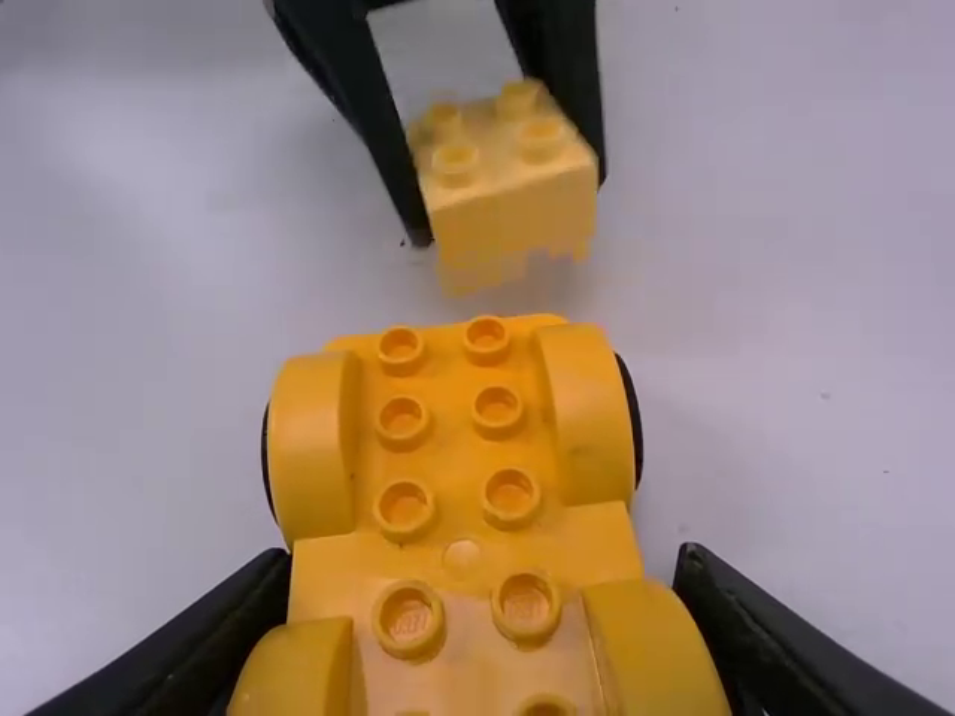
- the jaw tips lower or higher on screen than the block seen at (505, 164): lower
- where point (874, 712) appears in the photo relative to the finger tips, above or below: below
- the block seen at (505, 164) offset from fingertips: right: 4 millimetres, up: 58 millimetres and forward: 48 millimetres
